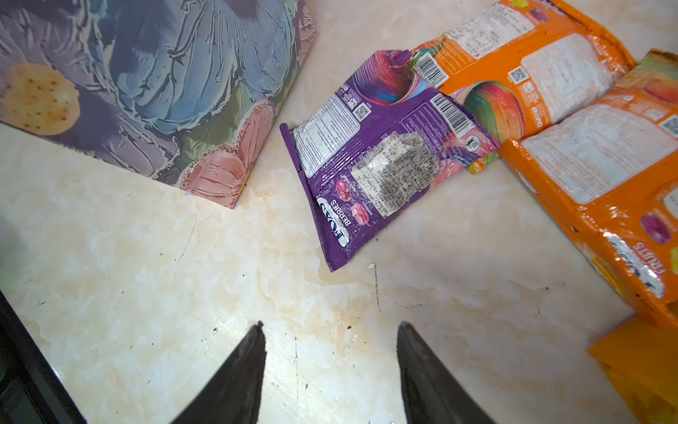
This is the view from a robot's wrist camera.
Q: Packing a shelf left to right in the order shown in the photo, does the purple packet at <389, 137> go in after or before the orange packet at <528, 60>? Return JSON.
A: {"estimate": "before"}
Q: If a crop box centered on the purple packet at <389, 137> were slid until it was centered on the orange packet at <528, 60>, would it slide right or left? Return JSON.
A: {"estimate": "right"}
